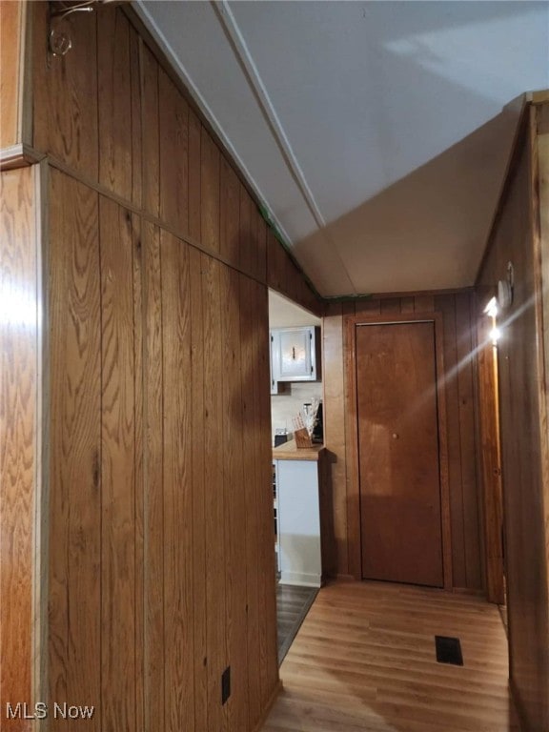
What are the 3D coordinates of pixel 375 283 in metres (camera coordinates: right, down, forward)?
(0.73, -0.60, 3.15)

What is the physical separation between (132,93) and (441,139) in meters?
1.04

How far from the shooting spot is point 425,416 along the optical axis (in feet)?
10.9

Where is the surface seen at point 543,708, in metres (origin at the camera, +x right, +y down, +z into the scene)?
(0.85, 1.08, 1.36)

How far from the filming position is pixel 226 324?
1788 millimetres

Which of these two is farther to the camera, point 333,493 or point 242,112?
point 333,493

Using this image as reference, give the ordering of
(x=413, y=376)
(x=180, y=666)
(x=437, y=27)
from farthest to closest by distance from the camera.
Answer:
1. (x=413, y=376)
2. (x=180, y=666)
3. (x=437, y=27)

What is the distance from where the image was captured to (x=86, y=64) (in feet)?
3.46

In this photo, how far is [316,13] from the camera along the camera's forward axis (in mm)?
1102

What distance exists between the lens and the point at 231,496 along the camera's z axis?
176 centimetres

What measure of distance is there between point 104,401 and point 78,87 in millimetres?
755

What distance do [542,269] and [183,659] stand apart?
62.9 inches

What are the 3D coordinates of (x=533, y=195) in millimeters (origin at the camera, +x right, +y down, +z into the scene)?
(743, -489, 1241)

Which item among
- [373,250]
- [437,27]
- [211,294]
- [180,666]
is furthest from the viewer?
[373,250]

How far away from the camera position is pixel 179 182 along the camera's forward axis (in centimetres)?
146

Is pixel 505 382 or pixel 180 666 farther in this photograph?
pixel 505 382

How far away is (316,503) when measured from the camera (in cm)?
334

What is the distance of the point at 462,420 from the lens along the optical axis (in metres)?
3.26

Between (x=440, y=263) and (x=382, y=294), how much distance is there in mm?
691

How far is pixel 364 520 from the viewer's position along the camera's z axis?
344 centimetres

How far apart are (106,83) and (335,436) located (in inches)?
114

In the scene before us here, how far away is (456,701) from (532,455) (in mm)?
1516

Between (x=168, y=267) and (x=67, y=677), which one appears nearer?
(x=67, y=677)
